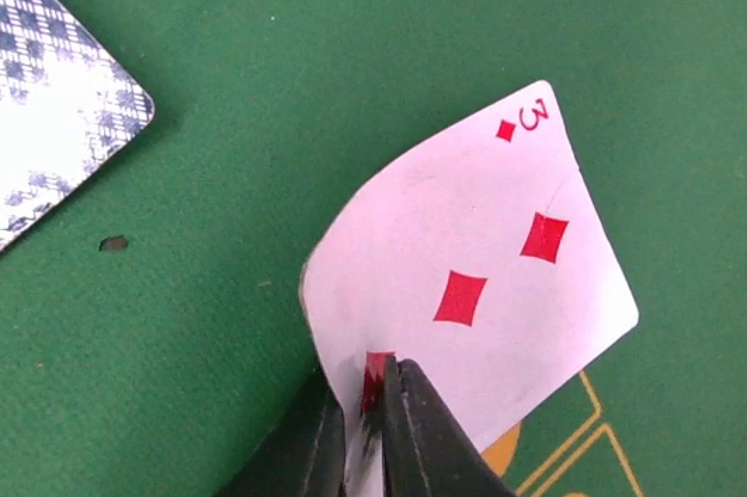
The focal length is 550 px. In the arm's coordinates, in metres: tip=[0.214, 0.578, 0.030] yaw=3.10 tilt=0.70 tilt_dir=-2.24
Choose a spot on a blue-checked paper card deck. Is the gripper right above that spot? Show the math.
Blue-checked paper card deck: at (23, 104)
Spot straight below the gripper: (363, 392)
Offset right in the image ≈ -0.054 m
Offset up in the image ≈ 0.045 m
Image right, in the arm's axes = (cos(yaw), sin(yaw)) = (cos(3.10), sin(3.10)) = (-0.999, 0.042)
Image up, in the arm's axes = (-sin(yaw), cos(yaw)) = (-0.042, -0.999)
Move = offset right · image right + offset up · image up = -0.054 · (-0.999, 0.042) + 0.045 · (-0.042, -0.999) = (0.052, -0.047) m
Target = tip + move = (0.214, 0.578) + (0.052, -0.047) = (0.266, 0.531) m
Length of the move = √(0.052² + (-0.047)²) = 0.070 m
Lined up (within 0.02 m)? 0.070 ≥ 0.02, so no
